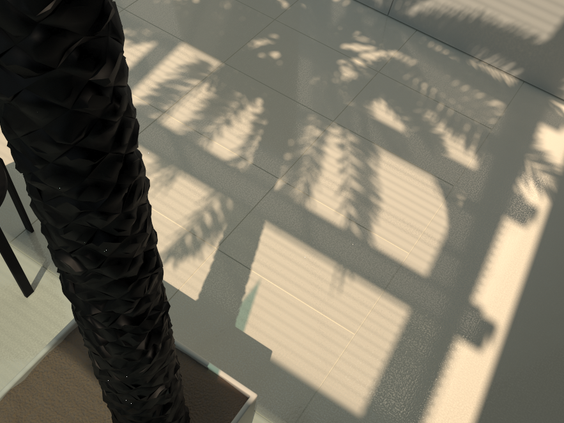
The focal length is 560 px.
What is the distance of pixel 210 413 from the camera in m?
2.55

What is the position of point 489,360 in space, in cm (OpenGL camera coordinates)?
(138, -98, -361)

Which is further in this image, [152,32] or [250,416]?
[152,32]

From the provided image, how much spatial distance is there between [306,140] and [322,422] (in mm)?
2356

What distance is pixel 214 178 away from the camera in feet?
14.2

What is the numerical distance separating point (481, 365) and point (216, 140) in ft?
8.58

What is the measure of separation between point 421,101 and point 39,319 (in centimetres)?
364

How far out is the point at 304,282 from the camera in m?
3.83

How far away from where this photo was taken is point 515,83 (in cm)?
548

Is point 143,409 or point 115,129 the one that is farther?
point 143,409

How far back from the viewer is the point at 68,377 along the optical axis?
260 cm

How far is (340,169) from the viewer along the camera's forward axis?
454 centimetres

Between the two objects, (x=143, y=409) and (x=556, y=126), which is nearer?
(x=143, y=409)

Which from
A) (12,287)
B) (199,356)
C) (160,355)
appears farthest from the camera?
(12,287)

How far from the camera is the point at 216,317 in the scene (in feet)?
11.7

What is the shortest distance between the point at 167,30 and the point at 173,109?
101cm

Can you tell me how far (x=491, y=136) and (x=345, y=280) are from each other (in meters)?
2.07

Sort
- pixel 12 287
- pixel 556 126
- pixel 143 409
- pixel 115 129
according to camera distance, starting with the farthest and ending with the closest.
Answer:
pixel 556 126, pixel 12 287, pixel 143 409, pixel 115 129

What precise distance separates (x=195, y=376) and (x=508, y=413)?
205 cm

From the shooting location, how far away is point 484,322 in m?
3.79

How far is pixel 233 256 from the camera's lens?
3.90 m

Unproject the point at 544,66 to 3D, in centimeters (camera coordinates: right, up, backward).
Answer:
(237, 128, -536)

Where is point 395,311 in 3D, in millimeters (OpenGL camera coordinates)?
(774, -681, -3765)
